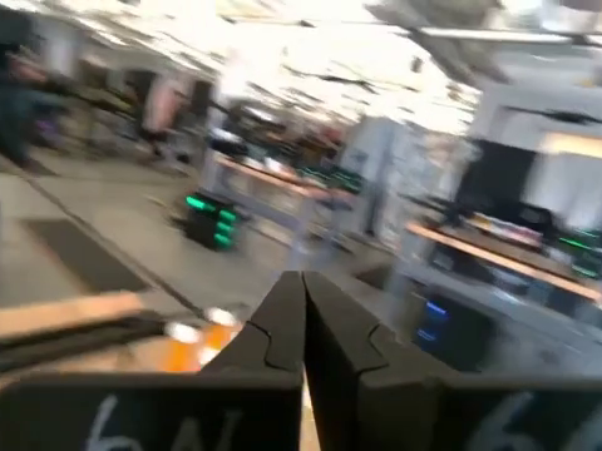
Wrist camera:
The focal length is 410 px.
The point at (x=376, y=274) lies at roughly 4.33 metres from the camera.
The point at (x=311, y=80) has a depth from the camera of 4.38 metres.
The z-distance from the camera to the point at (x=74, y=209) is 3.89 metres.
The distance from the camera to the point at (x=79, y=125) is 5.01 metres.
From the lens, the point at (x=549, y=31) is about 3.38 metres away.
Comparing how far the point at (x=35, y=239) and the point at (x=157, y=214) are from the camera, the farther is the point at (x=157, y=214).
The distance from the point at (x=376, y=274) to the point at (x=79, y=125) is 4.18 metres.
